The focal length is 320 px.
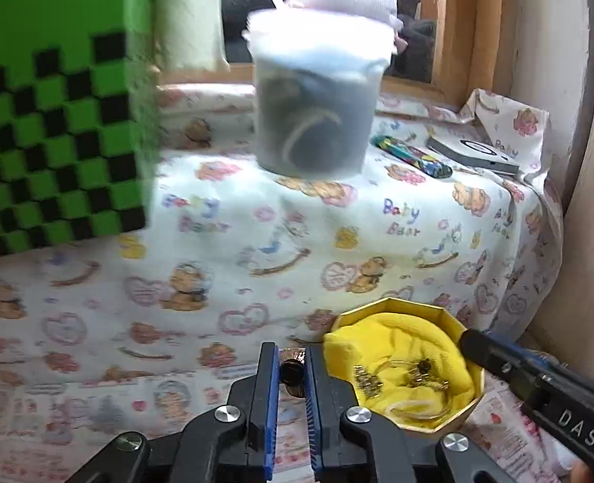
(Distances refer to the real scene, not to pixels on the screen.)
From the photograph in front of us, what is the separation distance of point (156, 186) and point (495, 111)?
1.162 ft

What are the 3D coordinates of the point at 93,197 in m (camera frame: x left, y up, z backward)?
(0.090, 0.021, -0.120)

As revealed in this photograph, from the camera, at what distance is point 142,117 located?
0.129 meters

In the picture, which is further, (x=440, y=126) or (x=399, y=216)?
(x=440, y=126)

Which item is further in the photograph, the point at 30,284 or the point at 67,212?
the point at 30,284

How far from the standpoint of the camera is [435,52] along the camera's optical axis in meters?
0.334

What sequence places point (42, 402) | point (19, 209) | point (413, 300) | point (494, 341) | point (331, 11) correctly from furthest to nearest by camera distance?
1. point (331, 11)
2. point (413, 300)
3. point (42, 402)
4. point (494, 341)
5. point (19, 209)

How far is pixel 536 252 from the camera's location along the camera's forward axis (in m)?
0.308

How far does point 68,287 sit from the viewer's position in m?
0.158

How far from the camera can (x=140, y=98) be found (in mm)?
125

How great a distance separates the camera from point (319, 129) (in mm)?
182

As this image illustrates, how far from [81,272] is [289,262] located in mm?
131

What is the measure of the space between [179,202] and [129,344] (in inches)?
4.56

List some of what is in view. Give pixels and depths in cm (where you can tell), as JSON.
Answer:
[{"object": "green chequered box", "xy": [14, 131]}, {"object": "gold many-sided box", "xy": [445, 323], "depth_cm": 24.0}, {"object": "lidded translucent tub", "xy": [315, 105], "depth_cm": 17.3}]

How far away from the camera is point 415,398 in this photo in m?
0.181

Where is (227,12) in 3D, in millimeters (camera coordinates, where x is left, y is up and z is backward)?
(89, 311, -341)

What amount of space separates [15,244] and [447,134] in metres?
0.381

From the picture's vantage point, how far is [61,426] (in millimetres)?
159
